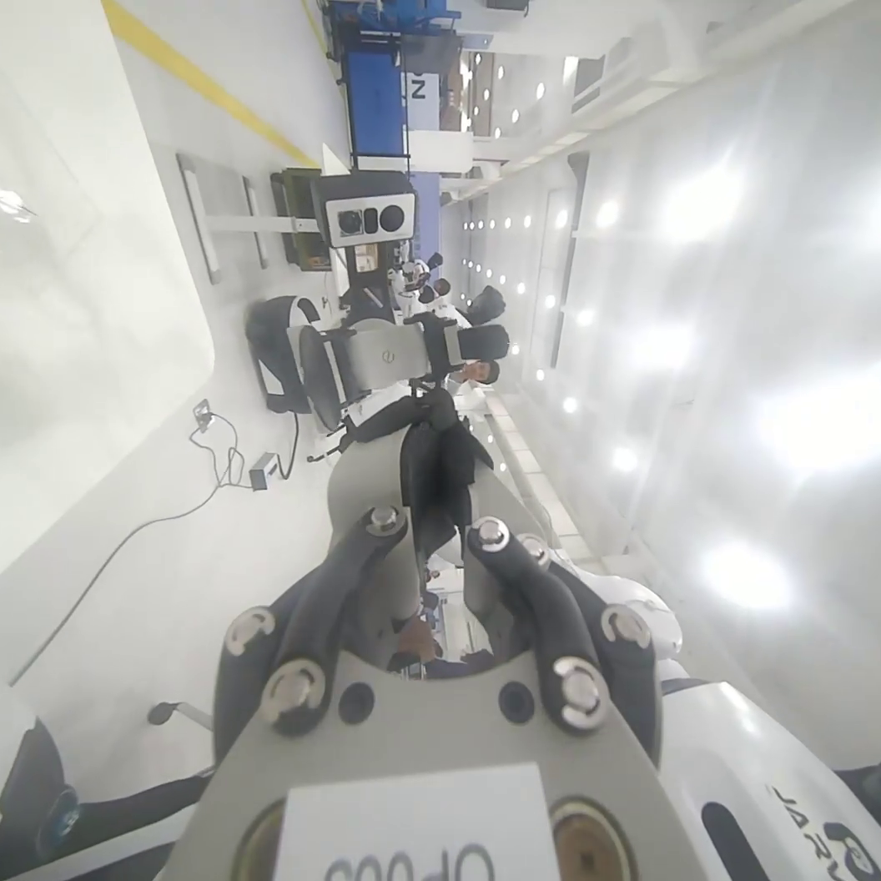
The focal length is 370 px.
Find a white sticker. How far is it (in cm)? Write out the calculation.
Location: (480, 824)
Endpoints: (284, 822), (549, 822)
Size in pixels = 549 − 284 = 265 px
True size ≈ 3.3 cm
Distance from the camera = focal length × true size ÷ size in pixels = 370 × 3.3 ÷ 265 = 4.6 cm
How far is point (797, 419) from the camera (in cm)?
336.5
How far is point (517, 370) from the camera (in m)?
7.56
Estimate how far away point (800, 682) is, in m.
3.48
